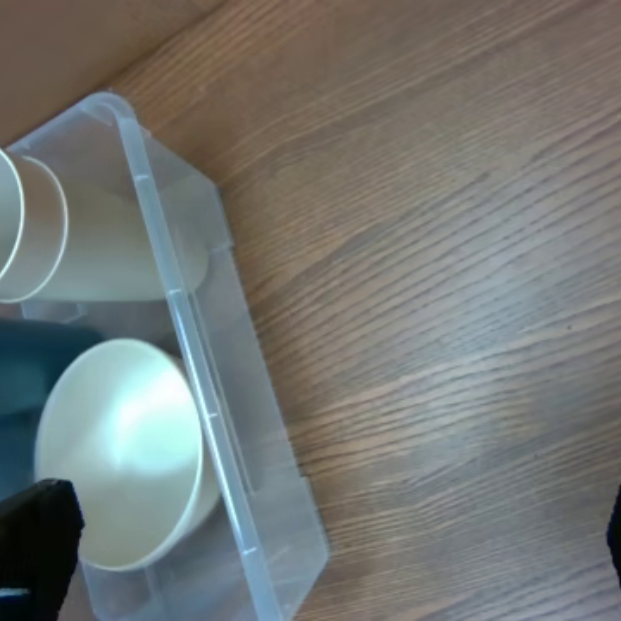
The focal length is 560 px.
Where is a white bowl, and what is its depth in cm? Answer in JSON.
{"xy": [121, 433], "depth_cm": 47.6}
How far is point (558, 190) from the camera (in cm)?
40.0
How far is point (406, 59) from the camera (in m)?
0.445
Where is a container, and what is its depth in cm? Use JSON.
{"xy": [181, 589], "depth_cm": 48.5}
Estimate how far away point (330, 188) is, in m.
0.460
